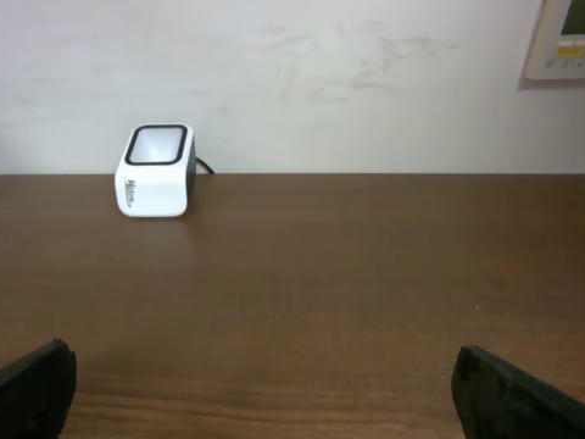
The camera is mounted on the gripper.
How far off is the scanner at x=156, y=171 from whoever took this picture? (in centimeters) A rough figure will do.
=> 47
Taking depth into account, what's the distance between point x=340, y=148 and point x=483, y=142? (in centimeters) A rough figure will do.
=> 21
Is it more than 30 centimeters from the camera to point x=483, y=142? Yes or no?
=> Yes.
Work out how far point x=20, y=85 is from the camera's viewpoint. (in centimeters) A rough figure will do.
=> 55
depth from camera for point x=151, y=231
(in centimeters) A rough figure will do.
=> 47
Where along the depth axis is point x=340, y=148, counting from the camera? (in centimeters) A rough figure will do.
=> 61
